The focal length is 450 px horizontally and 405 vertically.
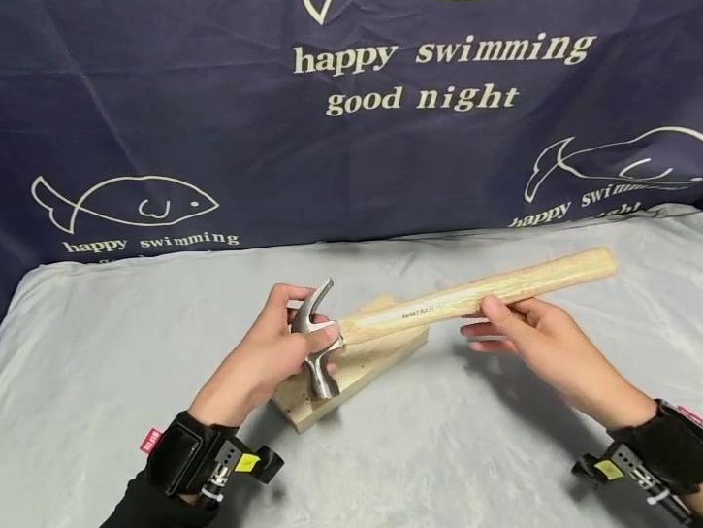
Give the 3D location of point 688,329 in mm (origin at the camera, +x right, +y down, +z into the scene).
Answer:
(411, 90, 583)

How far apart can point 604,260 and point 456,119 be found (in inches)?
8.40

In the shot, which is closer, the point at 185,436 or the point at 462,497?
the point at 185,436

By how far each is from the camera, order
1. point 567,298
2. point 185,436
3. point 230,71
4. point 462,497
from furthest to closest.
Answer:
1. point 567,298
2. point 462,497
3. point 230,71
4. point 185,436

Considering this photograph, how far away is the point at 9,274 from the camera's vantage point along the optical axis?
625mm

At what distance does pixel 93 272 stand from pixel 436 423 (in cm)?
54.5

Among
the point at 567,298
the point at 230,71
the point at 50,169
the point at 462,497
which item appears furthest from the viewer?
the point at 567,298

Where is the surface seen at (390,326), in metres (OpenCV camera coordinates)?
(0.038, 0.070, 0.455)

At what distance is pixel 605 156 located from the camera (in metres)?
0.596

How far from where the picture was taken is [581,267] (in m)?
0.465

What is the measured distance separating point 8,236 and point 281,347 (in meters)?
0.497

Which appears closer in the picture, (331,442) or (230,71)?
(230,71)

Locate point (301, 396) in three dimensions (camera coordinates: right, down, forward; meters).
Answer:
(-0.055, 0.161, 0.490)

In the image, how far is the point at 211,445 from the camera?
0.337 metres

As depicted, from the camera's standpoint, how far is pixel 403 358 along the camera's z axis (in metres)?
0.549

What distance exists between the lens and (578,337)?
422mm

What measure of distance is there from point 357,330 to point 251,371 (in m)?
0.133

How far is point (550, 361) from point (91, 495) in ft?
1.595

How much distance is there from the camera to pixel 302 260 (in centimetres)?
68.0

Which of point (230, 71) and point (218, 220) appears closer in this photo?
point (230, 71)

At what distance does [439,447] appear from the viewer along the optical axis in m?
0.492

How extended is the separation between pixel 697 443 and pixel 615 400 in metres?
0.056

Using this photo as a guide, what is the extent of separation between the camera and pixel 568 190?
64.6 cm
